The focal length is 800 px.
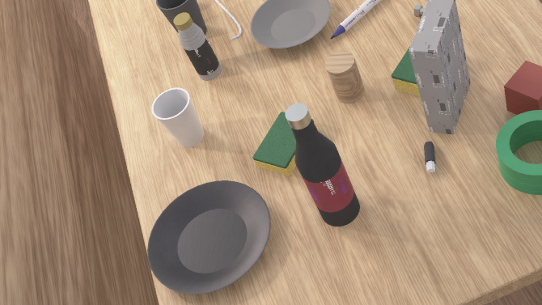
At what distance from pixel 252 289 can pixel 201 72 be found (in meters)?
0.453

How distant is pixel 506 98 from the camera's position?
117.8 centimetres

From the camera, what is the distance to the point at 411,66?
1.268 meters

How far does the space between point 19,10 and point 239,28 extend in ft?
1.872

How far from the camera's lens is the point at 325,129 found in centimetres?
129.2

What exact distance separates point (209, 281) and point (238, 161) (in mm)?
226

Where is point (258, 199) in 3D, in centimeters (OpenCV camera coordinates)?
(-1.9, 7.2, 122.5)

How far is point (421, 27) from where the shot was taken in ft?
3.631

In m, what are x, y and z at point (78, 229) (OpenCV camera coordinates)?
(-0.361, 0.144, 1.500)

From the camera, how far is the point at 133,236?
1.859m

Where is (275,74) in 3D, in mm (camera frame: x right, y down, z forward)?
(8, -138, 1406)

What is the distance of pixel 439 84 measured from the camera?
112.1cm

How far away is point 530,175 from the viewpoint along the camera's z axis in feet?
3.501

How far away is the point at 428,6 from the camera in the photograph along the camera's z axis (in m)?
1.126

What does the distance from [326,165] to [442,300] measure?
0.236m

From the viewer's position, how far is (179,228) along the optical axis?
1.256 meters

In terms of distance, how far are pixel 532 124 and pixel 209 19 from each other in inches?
26.96
